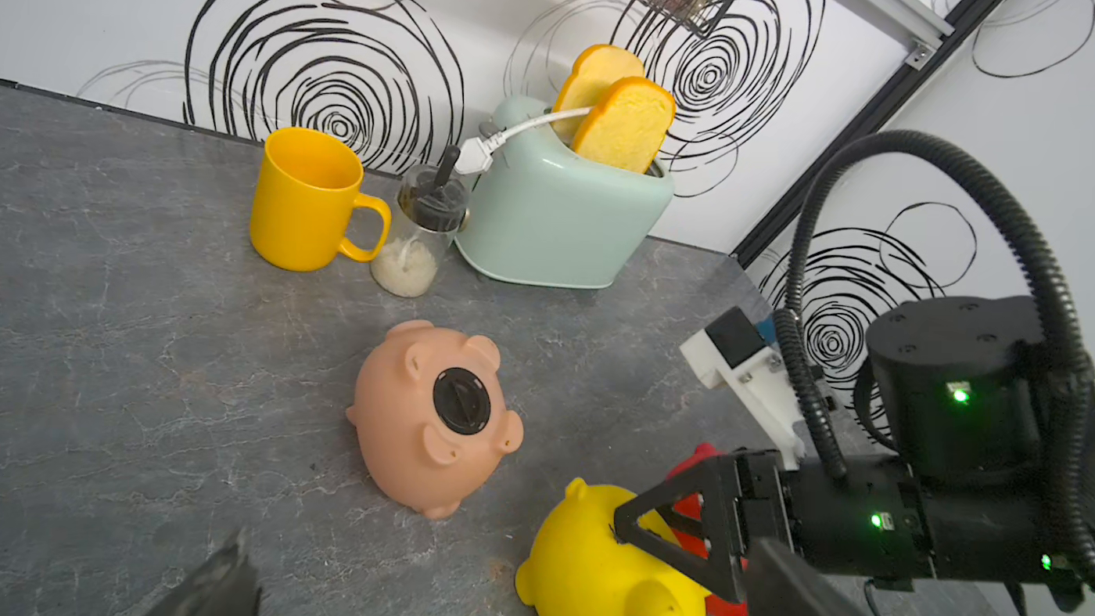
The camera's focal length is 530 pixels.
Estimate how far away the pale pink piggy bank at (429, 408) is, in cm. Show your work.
Actual size ≈ 10.8 cm
Edges: (372, 352), (493, 470)
Size in pixels = √((493 − 372)² + (470 − 352)²) = 169 px
Depth = focal length × actual size ÷ size in pixels = 530 × 10.8 ÷ 169 = 33.9 cm
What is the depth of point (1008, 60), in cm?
70.5
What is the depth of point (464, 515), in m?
0.399
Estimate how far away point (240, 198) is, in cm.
51.4
